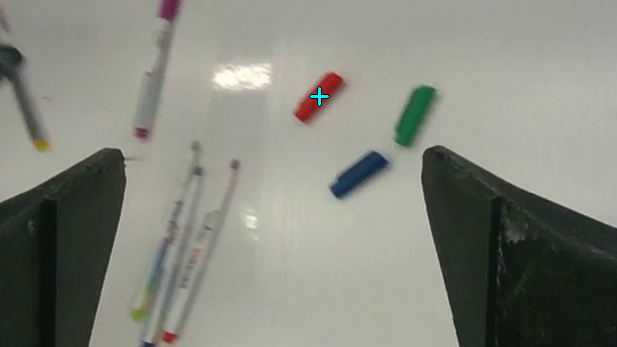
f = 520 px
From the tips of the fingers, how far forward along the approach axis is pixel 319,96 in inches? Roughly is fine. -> 6 inches
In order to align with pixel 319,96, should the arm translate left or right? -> right
